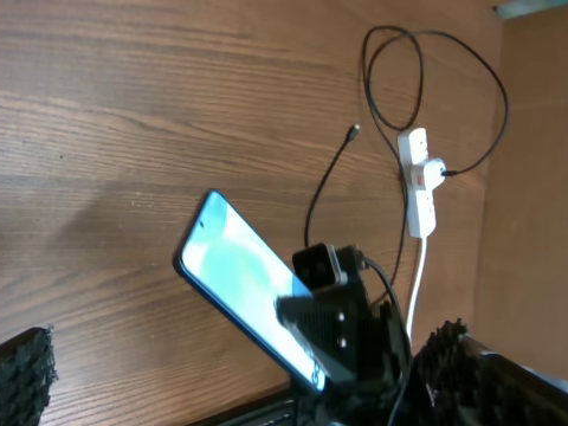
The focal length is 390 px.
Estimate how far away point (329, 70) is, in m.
0.570
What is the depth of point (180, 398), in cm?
46.5
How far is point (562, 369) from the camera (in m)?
0.829
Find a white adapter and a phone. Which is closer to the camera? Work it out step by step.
White adapter: at (423, 167), depth: about 67.0 cm
Phone: at (227, 262), depth: about 25.6 cm
Compare the depths: 25.6 < 67.0
Closer: phone
